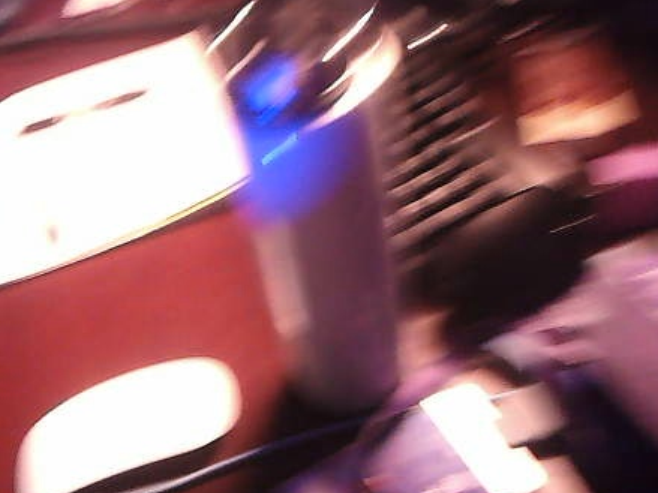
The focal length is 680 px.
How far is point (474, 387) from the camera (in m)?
0.352
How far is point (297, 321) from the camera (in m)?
0.321
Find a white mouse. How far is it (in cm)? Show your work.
Position in the image: (158, 412)
Edges: (17, 463), (236, 383)
Span in pixels = √((236 − 17)² + (463 − 383)²) = 233 px
Physical span ≈ 12.7 cm
Distance from the camera = focal length × physical span / span in pixels = 680 × 12.7 / 233 = 37.1 cm
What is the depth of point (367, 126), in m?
0.257
